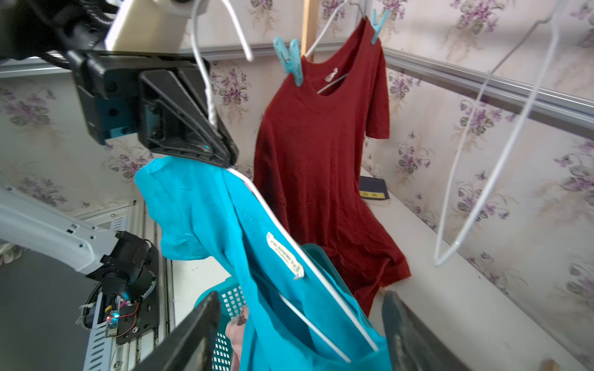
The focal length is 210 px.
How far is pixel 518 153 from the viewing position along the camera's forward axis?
0.45 meters

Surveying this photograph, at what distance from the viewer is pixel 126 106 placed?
0.16 meters

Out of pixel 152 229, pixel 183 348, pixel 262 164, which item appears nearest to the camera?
pixel 183 348

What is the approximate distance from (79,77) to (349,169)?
454 mm

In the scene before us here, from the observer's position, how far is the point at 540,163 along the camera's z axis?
423 mm

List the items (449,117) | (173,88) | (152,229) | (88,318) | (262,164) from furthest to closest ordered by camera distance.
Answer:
(152,229) → (449,117) → (88,318) → (262,164) → (173,88)

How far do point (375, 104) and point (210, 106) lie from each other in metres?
0.47

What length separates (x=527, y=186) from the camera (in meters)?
0.45

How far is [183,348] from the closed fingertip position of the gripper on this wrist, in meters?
0.05

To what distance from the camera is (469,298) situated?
1.610 ft

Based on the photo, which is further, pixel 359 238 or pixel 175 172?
pixel 359 238

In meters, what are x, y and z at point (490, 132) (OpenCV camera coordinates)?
(0.442, -0.111, 0.481)

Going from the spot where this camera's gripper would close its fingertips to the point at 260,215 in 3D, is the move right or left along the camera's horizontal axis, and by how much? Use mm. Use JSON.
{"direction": "left", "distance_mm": 33}

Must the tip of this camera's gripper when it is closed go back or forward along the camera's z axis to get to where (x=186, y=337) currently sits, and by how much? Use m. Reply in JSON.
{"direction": "back", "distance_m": 0.023}

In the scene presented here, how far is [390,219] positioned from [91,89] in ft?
2.26

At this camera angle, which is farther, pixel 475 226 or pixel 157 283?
pixel 475 226

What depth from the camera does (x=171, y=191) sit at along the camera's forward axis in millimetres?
240

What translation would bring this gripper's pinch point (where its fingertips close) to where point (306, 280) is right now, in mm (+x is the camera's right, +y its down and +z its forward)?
(5, 22, 74)

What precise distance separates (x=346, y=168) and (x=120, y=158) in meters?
0.64

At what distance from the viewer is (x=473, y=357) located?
408mm

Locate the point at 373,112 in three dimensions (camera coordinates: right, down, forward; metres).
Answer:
(0.195, -0.176, 0.545)

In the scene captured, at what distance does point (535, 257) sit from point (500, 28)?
1.526ft

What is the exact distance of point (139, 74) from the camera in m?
0.15

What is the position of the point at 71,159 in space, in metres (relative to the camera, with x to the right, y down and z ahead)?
(-0.598, -0.061, 0.546)

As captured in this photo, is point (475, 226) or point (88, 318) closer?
point (88, 318)

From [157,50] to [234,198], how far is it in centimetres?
12.7

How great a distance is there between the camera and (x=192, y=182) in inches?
8.63
